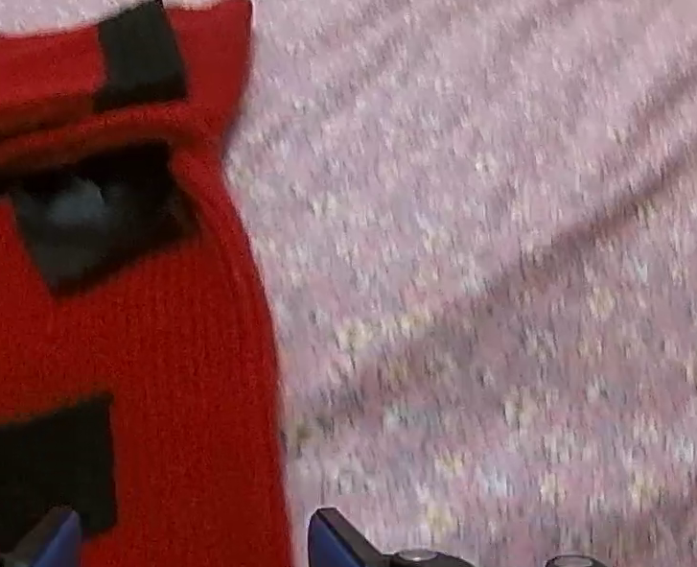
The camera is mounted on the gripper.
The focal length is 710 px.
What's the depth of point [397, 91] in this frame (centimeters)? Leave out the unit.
34.3
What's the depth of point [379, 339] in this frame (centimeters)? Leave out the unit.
23.1
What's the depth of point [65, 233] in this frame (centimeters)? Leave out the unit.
25.9
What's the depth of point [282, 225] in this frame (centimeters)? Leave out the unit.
27.5
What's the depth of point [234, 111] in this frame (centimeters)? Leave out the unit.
32.5
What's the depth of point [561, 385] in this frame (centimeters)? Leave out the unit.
22.3
